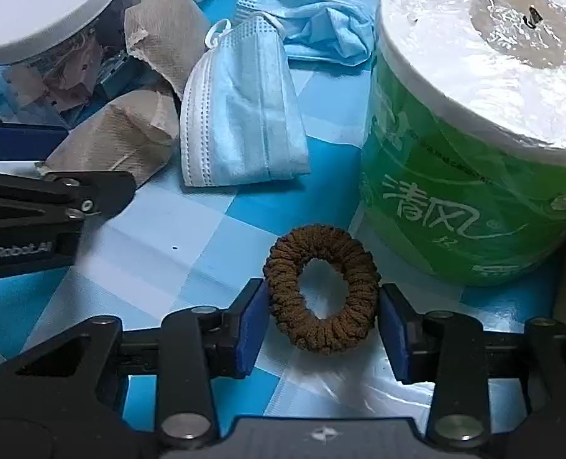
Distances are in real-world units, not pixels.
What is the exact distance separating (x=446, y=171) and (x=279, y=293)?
0.229 ft

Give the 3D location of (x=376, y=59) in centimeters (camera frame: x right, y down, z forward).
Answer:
(2.8, -5.2, 13.3)

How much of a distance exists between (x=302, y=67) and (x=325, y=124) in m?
0.045

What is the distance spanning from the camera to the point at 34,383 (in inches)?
2.70

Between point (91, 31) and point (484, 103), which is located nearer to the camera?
point (484, 103)

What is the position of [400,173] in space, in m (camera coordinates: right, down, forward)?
(0.038, -0.018, 0.146)

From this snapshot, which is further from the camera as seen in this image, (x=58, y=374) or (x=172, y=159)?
(x=172, y=159)

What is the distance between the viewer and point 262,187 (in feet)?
0.697

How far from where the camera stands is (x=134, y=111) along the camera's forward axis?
0.664ft

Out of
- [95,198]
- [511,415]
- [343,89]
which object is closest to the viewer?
[511,415]

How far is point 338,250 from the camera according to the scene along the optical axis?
16.4cm

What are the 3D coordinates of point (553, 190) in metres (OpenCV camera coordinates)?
(0.075, -0.010, 0.112)

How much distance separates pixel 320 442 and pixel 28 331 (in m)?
0.177

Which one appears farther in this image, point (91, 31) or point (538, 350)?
point (91, 31)

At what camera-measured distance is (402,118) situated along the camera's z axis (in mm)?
127

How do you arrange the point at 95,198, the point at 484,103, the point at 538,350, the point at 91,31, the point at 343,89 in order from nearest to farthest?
the point at 538,350 < the point at 484,103 < the point at 95,198 < the point at 91,31 < the point at 343,89

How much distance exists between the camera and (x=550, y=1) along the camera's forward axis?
12.1 cm

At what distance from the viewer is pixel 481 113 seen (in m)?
0.102

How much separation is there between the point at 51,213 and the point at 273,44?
13.0cm

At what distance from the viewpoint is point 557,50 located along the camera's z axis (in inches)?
4.32

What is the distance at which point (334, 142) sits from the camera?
0.221m

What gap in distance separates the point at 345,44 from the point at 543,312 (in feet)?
0.540

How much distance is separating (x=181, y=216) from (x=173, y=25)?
0.334ft
